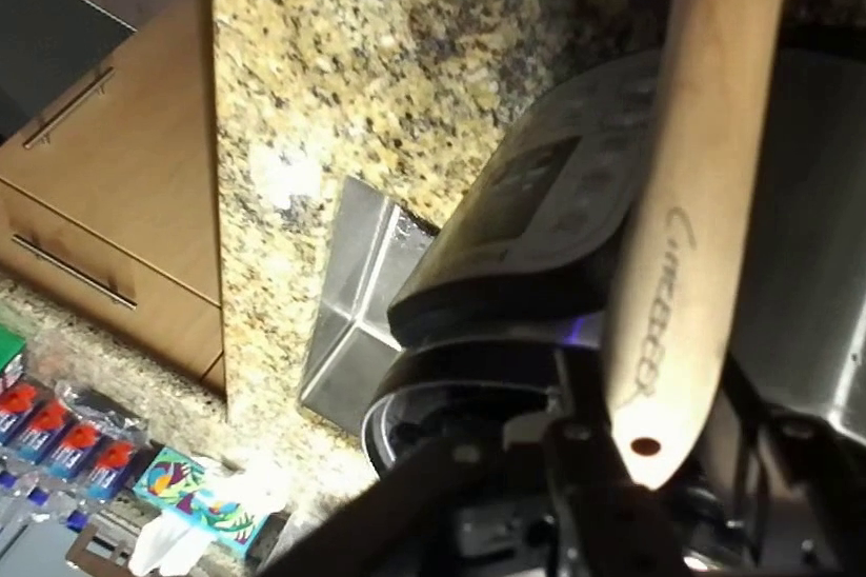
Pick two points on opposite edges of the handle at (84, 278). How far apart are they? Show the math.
True size ≈ 20.9 cm
Opposite edges: (11, 235), (135, 308)
Apparent size = √((135 - 11)² + (308 - 235)²) = 144 px
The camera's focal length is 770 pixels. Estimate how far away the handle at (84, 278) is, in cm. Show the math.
Distance = focal length · true size / apparent size = 770 · 20.9 / 144 = 111.8 cm
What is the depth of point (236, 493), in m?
1.342
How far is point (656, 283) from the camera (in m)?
0.147
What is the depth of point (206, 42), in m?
1.407
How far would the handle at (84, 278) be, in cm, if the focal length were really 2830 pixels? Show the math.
Distance = focal length · true size / apparent size = 2830 · 20.9 / 144 = 410.7 cm
